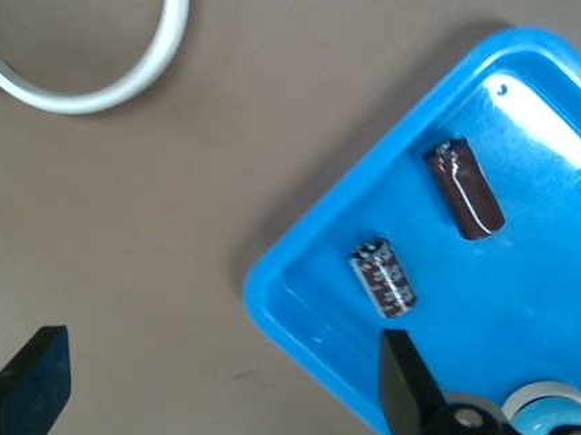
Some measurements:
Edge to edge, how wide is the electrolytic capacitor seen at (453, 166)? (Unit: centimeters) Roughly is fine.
3 cm
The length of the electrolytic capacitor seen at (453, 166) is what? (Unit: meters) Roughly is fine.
0.06 m
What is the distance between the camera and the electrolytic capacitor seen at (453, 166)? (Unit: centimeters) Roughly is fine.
32 cm
